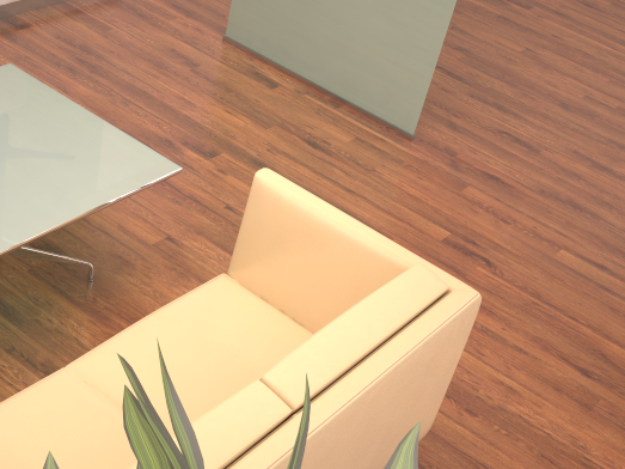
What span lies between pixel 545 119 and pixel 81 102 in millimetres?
2686

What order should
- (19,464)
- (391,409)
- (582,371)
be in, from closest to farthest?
1. (19,464)
2. (391,409)
3. (582,371)

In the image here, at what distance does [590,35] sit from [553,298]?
10.9 ft

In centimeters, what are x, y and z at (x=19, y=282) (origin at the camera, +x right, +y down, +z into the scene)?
(-113, 19, 403)

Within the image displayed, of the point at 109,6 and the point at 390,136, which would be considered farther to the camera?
the point at 109,6

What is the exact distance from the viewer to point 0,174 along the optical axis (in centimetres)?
361

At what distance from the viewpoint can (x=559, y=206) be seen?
17.9 feet

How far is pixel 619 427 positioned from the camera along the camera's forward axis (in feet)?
13.5

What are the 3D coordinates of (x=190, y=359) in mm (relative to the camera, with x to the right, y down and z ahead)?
(-379, 388, 3248)

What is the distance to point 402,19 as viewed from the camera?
548cm

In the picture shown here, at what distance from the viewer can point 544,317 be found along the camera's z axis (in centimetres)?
462

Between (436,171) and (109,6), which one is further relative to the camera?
(109,6)

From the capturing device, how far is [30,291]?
3998 millimetres

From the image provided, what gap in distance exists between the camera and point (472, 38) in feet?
23.0

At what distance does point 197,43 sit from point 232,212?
5.52ft

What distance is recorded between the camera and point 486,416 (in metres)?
3.99

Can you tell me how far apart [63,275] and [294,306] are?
1083mm

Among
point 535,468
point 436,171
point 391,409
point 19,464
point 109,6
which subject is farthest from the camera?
point 109,6

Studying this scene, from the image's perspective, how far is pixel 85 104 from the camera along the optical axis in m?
5.25

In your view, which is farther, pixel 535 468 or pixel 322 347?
pixel 535 468

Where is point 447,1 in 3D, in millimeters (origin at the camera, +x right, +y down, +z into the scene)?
(655, -1126, 5299)

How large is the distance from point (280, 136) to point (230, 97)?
0.42 m

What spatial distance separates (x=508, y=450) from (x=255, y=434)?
1.65m
